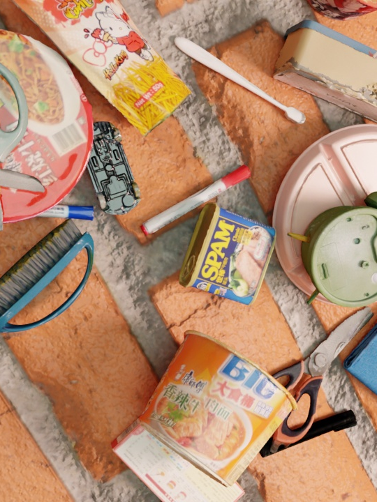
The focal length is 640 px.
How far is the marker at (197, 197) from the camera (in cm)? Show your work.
Opposite edges: (142, 231), (249, 169)
Physical size parallel to the image plane ≈ 14.5 cm
Size in the image = sqrt((249 - 142)^2 + (231 - 169)^2) = 124 px
Distance = focal length * physical size / size in the image = 640 * 14.5 / 124 = 74.8 cm
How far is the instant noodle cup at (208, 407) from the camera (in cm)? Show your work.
Opposite edges: (163, 373), (266, 441)
Physical size parallel to the image plane ≈ 13.3 cm
Size in the image = sqrt((266 - 163)^2 + (441 - 373)^2) = 123 px
Distance = focal length * physical size / size in the image = 640 * 13.3 / 123 = 69.2 cm
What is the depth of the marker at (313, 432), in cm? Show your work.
Opposite edges: (260, 450), (355, 416)
Physical size parallel to the image plane ≈ 12.7 cm
Size in the image = sqrt((355 - 260)^2 + (450 - 416)^2) = 101 px
Distance = focal length * physical size / size in the image = 640 * 12.7 / 101 = 80.5 cm
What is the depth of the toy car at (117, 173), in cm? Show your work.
Opposite edges: (94, 122), (125, 214)
Physical size parallel to the image plane ≈ 10.8 cm
Size in the image = sqrt((125 - 94)^2 + (214 - 122)^2) = 97 px
Distance = focal length * physical size / size in the image = 640 * 10.8 / 97 = 71.3 cm
